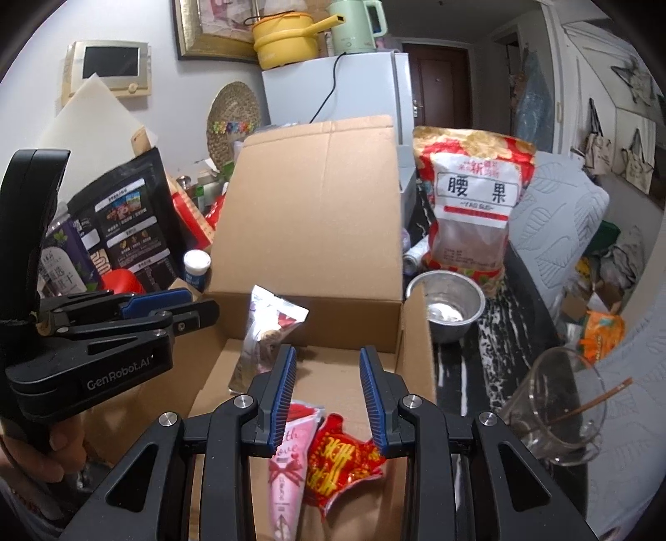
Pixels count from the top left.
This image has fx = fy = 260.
Input: As seen in the photo, which lies farther from the camera: the point at (383,214) or the point at (123,326)?
Output: point at (383,214)
Input: Give me the range from the camera to the point at (416,348). Give it in inches. Just the number.
Output: 6.9
Input: How far off is the point at (475,139) from whoever took this picture? Give it in inches. Just the number.
Output: 10.0
